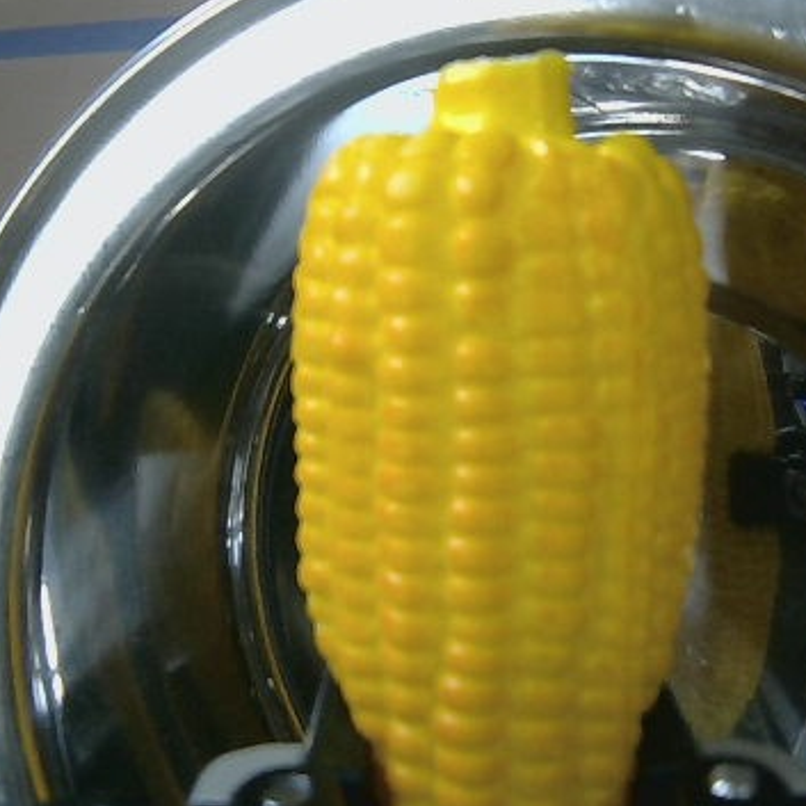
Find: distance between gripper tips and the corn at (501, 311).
7.4 cm.
